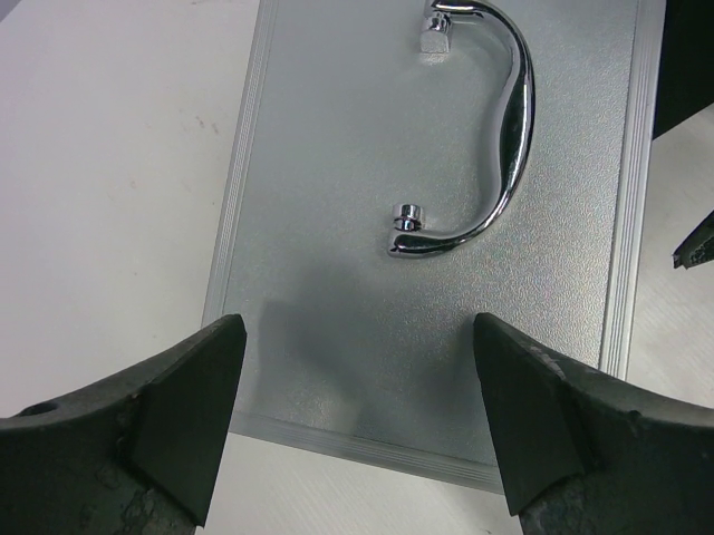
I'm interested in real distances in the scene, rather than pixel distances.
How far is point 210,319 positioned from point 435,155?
0.105 m

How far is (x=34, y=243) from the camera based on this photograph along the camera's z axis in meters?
0.387

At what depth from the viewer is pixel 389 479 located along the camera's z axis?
302mm

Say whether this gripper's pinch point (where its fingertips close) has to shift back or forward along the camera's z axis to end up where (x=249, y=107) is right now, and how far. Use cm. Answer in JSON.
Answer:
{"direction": "forward", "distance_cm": 2.4}

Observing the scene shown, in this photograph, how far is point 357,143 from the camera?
0.527 ft

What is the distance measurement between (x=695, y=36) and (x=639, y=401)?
19.3 cm

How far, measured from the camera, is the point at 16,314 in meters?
0.384

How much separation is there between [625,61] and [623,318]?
86mm

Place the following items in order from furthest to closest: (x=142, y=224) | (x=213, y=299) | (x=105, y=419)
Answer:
(x=142, y=224) > (x=213, y=299) > (x=105, y=419)

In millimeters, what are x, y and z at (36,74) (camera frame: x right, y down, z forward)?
(-310, -182, 408)

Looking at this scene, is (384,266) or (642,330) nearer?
(384,266)

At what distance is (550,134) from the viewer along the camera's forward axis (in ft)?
0.481

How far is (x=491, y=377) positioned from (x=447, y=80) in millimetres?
103

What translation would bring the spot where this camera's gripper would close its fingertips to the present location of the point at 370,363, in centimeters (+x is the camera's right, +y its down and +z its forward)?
(0.5, 1.5, 0.5)

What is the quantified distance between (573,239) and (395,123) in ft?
0.242

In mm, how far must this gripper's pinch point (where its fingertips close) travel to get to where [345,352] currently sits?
14

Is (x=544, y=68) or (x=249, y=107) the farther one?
(x=249, y=107)

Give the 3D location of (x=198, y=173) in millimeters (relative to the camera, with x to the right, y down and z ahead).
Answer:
(-137, -77, 359)

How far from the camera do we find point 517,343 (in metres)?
0.110

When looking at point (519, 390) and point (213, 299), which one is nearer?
point (519, 390)

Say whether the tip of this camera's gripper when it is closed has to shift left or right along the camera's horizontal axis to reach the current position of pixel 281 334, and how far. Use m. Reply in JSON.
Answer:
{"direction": "left", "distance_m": 0.028}

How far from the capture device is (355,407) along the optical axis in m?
0.154

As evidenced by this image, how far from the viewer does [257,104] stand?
0.172 meters

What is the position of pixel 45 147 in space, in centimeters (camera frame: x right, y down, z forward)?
(-29.3, -11.0, 39.6)

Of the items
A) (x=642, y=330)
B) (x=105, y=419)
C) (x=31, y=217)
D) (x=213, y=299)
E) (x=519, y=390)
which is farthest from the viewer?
(x=31, y=217)

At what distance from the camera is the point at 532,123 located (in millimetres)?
142

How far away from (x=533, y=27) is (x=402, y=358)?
0.411 feet
